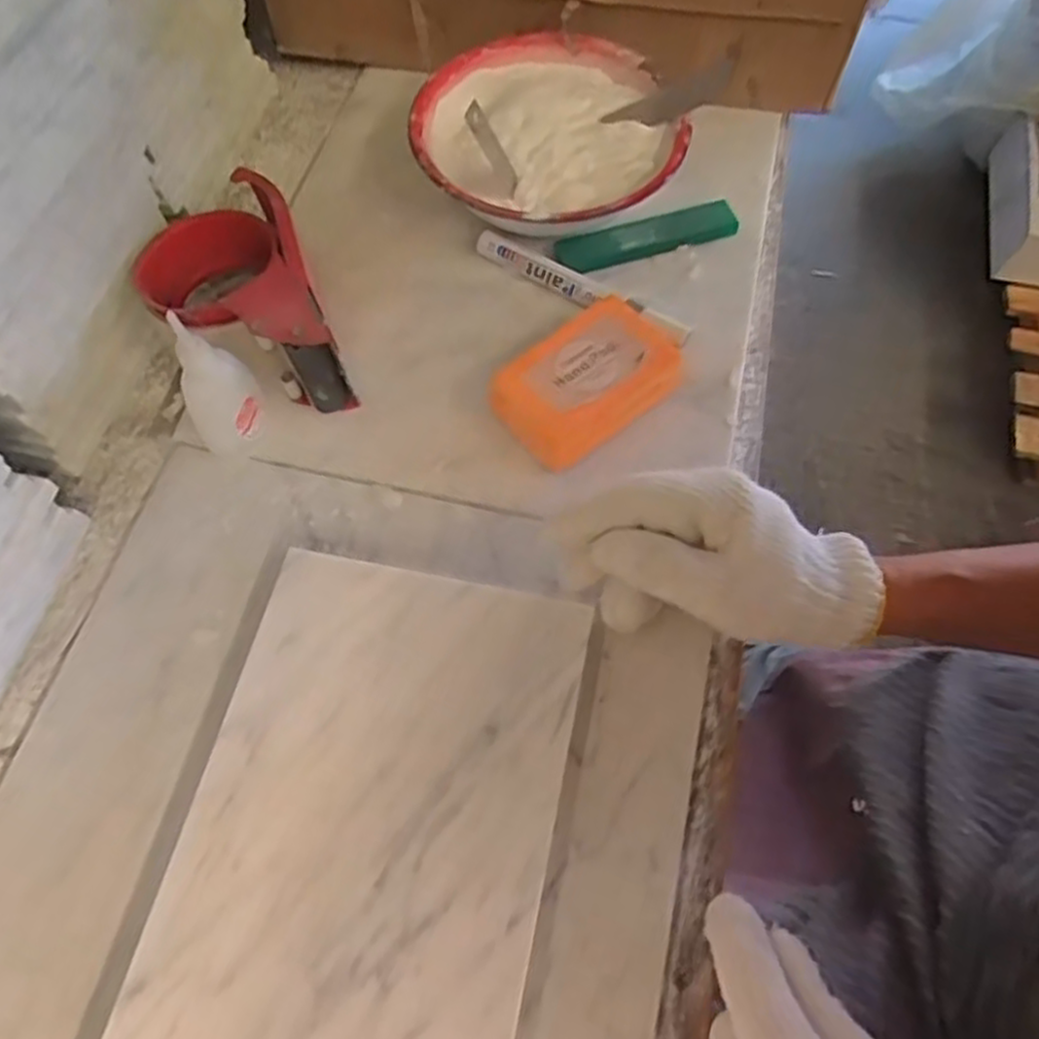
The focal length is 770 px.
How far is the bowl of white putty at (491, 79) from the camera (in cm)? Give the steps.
Opposite edges: (407, 134), (693, 134)
Actual size ≈ 18.4 cm
Size in pixels = 693 - 407 = 286 px
Distance = focal length · actual size / size in pixels = 770 · 18.4 / 286 = 49.5 cm
